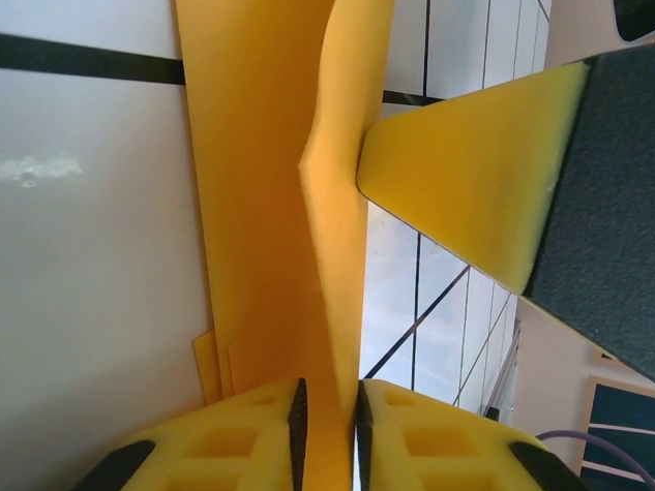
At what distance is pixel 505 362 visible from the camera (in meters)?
0.53

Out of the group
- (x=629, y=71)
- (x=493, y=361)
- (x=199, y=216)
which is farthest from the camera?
(x=493, y=361)

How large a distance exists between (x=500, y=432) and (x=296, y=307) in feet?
0.14

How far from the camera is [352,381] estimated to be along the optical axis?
3.61 inches

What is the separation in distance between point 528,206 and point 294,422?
0.05 meters

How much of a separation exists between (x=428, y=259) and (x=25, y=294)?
6.65 inches

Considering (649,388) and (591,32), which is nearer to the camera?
(591,32)

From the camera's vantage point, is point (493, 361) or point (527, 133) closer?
point (527, 133)

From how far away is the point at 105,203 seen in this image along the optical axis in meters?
0.06

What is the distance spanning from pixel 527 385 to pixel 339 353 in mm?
676

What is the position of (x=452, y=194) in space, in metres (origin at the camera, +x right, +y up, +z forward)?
(0.021, 0.009, 0.070)

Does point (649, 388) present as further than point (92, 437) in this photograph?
Yes

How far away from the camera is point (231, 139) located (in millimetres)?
76

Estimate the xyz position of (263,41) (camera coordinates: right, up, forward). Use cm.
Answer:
(-1.2, 3.8, 7.5)

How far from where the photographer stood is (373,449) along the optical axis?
6.6cm

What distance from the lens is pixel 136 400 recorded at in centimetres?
7.0

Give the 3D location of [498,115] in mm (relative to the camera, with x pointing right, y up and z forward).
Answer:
(27, 20, 64)

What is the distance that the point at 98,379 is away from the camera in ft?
0.21

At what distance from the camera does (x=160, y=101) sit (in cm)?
6.7

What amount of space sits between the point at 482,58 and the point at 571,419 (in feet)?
2.03

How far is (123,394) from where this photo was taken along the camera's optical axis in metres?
0.07

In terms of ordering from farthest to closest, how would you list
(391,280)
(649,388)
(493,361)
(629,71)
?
(649,388) > (493,361) > (391,280) > (629,71)

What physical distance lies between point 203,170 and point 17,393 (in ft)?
0.14
